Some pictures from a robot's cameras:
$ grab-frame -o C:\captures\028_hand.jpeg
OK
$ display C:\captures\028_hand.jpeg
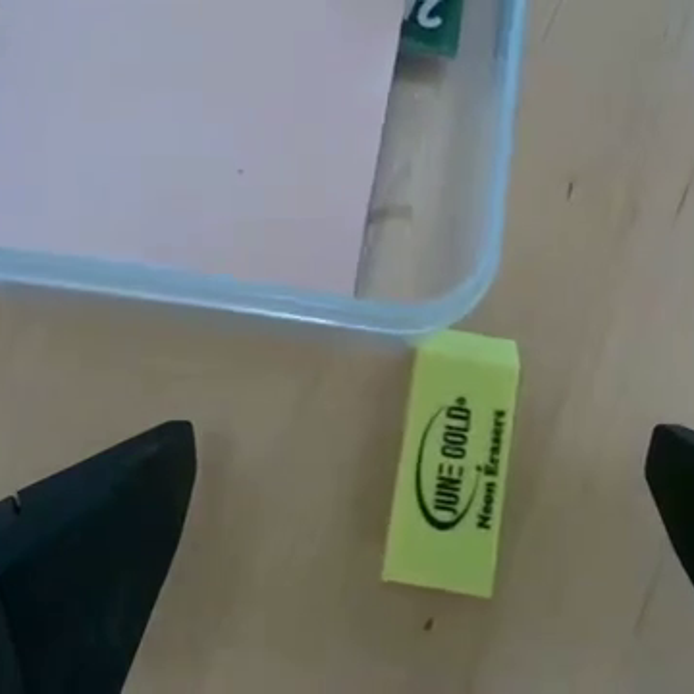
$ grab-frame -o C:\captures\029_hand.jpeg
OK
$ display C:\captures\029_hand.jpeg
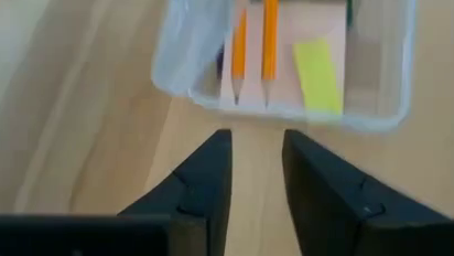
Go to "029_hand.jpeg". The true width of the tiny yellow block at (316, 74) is 2 cm.
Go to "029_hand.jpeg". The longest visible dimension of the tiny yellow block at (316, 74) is 5 cm.
